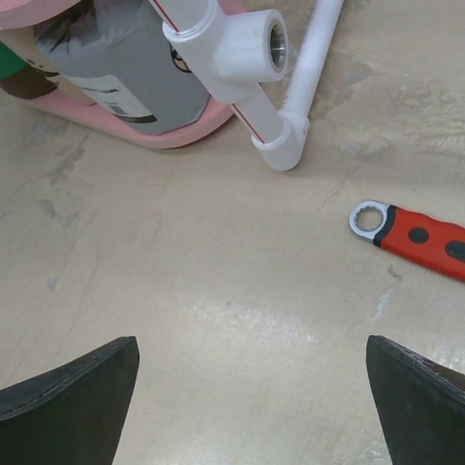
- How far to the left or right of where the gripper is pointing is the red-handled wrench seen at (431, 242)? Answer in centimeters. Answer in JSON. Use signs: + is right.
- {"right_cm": 12.9}
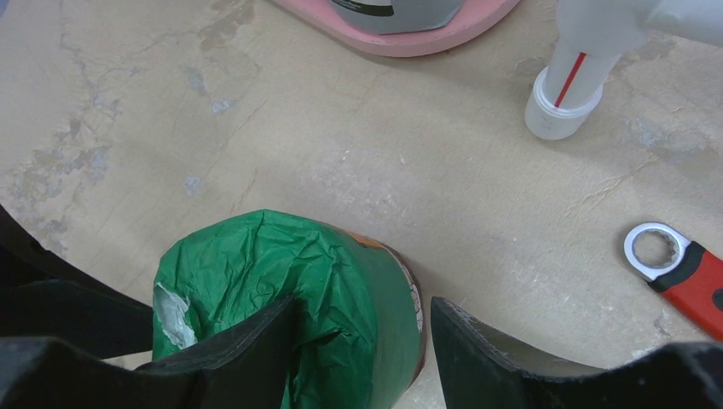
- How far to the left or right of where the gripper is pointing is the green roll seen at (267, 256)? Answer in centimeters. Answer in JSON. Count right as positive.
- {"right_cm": -3.9}
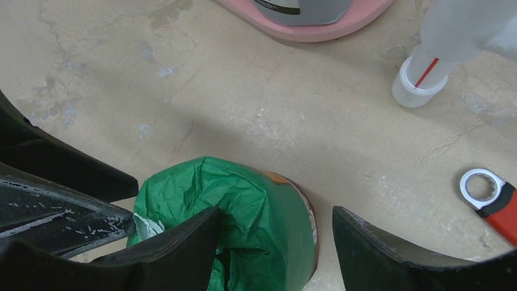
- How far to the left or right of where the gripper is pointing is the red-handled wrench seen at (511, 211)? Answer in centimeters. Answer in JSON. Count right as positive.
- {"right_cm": 18.2}
